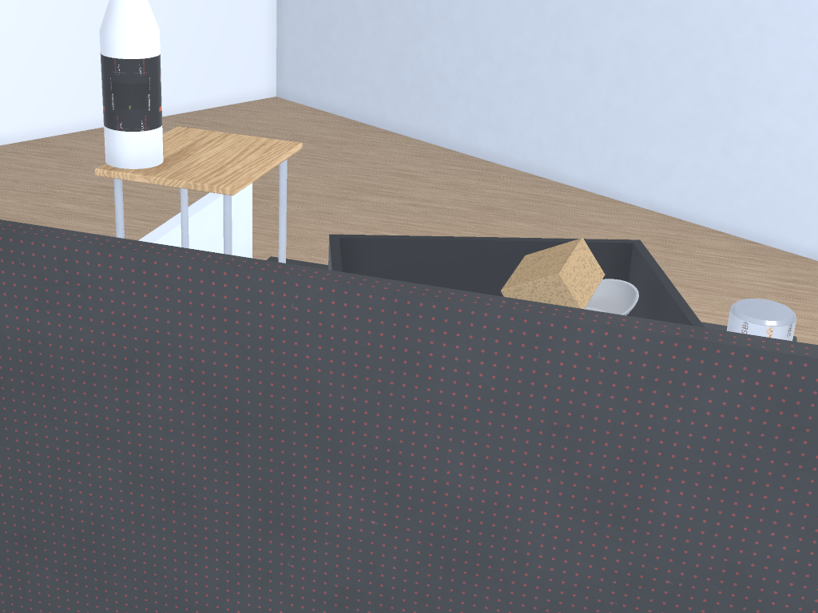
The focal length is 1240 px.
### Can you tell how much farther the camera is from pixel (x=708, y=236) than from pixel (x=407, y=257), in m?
2.5

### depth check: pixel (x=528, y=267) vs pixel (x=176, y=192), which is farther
pixel (x=176, y=192)

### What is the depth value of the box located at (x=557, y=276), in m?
1.4

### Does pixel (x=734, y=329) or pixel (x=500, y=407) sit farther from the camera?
pixel (x=734, y=329)

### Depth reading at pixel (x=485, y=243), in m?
1.6

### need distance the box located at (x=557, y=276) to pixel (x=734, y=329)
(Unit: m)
0.2

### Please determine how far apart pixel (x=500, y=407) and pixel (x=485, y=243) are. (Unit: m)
0.8

